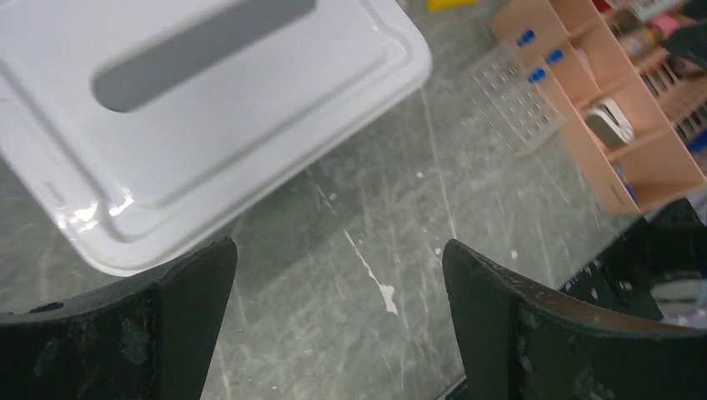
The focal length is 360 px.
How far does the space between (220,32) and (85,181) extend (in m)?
0.129

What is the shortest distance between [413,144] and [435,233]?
0.113 meters

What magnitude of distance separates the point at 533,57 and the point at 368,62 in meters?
0.297

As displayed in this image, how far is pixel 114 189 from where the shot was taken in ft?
0.698

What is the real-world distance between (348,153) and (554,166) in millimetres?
293

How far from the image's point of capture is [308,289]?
38.7cm

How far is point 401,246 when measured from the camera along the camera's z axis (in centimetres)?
42.1

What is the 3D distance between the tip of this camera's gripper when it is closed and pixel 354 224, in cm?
26.2

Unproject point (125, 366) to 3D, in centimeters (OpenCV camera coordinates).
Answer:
(-5.0, 3.6, 7.8)

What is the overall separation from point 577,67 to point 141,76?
0.493 meters

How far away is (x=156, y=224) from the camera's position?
215mm

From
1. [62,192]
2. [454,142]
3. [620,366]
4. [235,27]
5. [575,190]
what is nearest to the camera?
[620,366]

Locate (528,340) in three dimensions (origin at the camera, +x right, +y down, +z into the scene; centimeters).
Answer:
(3.8, 2.9, 7.6)

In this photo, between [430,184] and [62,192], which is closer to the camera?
[62,192]

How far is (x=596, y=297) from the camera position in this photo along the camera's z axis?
474mm

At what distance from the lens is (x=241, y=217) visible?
382 millimetres

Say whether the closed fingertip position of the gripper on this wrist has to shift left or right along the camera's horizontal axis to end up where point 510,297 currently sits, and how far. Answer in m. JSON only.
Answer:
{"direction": "right", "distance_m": 0.044}

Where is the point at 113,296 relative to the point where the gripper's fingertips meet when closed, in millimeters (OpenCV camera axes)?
(-50, 5, -65)

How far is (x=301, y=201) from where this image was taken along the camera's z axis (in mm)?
401

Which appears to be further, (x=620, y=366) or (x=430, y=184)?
(x=430, y=184)

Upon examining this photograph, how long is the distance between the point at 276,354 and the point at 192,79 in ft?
0.898

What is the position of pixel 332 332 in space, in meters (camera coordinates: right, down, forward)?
(-0.022, 0.139, 0.386)

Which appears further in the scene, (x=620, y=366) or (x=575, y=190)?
(x=575, y=190)

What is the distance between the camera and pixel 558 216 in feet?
1.582

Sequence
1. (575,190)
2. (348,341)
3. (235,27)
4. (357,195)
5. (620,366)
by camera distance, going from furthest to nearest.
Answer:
(575,190) > (357,195) > (348,341) > (235,27) > (620,366)

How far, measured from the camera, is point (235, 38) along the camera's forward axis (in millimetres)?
248

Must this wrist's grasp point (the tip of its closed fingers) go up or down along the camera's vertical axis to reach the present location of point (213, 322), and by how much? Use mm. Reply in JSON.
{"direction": "down", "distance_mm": 25}
